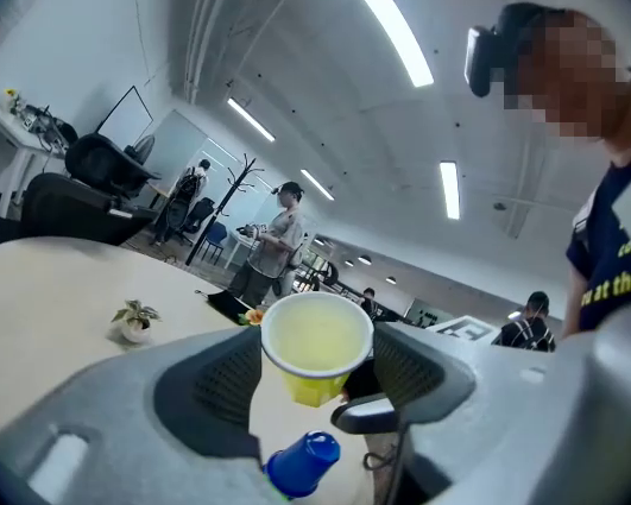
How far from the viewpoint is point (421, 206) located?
4030 millimetres

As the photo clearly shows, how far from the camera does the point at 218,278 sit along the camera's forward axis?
10.016ft

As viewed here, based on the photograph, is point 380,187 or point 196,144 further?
point 380,187

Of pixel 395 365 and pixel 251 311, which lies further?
pixel 251 311

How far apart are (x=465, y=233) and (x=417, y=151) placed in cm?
228.7

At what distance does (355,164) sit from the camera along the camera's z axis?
4104mm

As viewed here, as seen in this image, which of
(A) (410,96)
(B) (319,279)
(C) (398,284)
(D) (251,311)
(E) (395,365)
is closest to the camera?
(E) (395,365)

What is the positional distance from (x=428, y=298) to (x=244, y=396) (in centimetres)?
537.4

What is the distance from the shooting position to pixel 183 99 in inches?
105.59

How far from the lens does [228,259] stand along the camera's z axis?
412.5 centimetres

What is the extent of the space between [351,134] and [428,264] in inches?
129.98

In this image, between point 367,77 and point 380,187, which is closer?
point 367,77

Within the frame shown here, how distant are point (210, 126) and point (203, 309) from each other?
4679 mm

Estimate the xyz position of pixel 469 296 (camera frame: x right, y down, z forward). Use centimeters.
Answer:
(389.4, 119.0, 367.9)

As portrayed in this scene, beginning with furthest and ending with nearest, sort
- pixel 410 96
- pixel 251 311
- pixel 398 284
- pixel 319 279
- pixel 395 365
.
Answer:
pixel 398 284 > pixel 410 96 > pixel 319 279 > pixel 251 311 > pixel 395 365

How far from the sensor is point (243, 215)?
4.359 meters

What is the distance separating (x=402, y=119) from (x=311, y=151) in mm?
2476

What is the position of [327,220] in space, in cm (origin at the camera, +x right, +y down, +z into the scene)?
(40.2, -108.8, 598.4)

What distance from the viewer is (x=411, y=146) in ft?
8.769

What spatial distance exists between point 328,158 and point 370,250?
2705 millimetres

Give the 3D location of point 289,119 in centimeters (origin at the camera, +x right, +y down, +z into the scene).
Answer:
(-60.7, -301.2, 343.0)

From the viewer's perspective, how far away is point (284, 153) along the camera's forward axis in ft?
15.060

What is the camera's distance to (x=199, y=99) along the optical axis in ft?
9.457
